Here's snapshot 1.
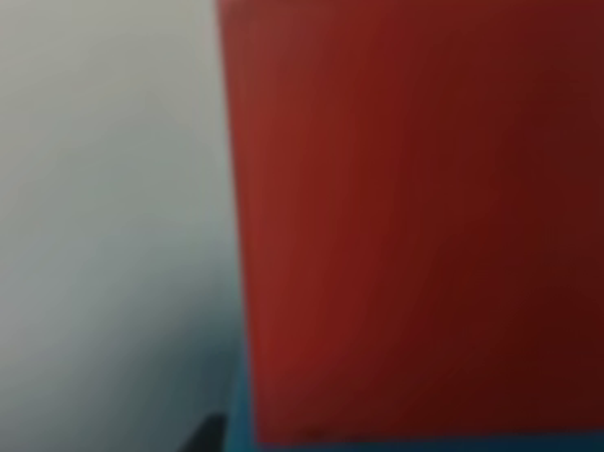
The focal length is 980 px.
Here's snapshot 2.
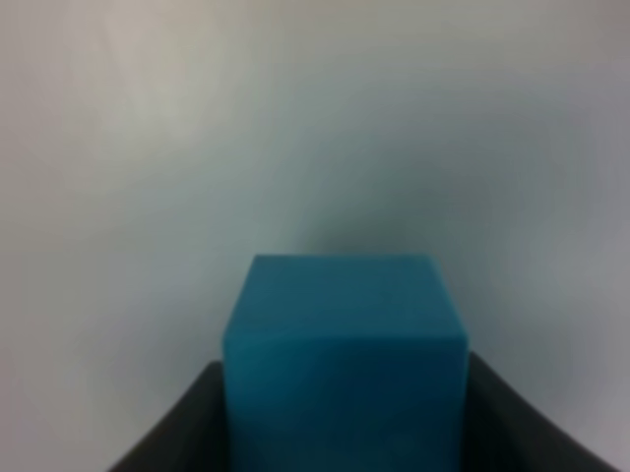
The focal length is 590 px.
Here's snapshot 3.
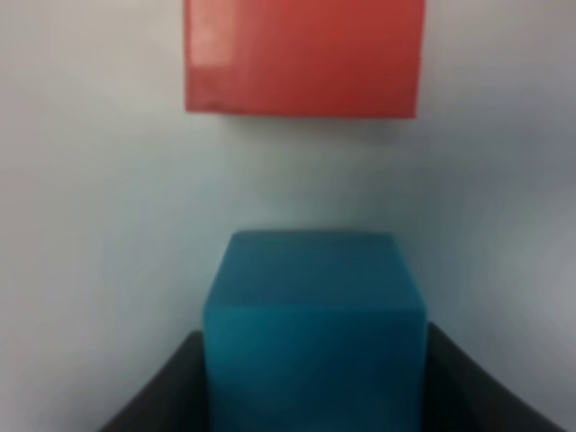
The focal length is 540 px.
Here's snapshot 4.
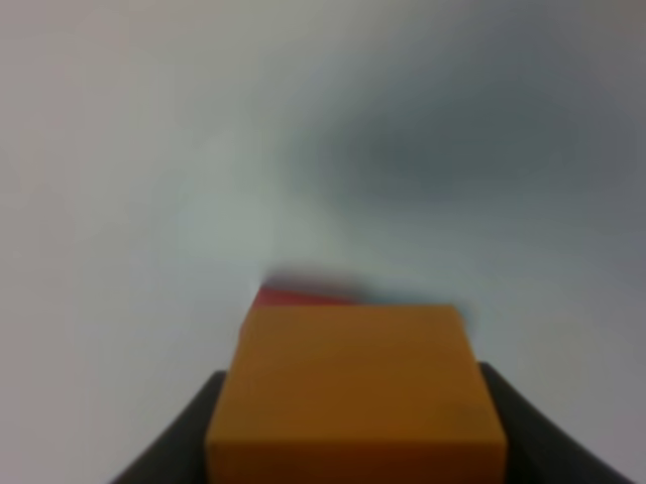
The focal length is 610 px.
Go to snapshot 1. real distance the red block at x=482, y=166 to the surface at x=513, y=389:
0.022 metres
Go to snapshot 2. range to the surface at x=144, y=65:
0.188 metres
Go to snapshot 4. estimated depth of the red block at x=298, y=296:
0.241 metres
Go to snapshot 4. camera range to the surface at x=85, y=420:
0.263 metres
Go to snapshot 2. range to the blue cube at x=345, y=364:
0.098 metres
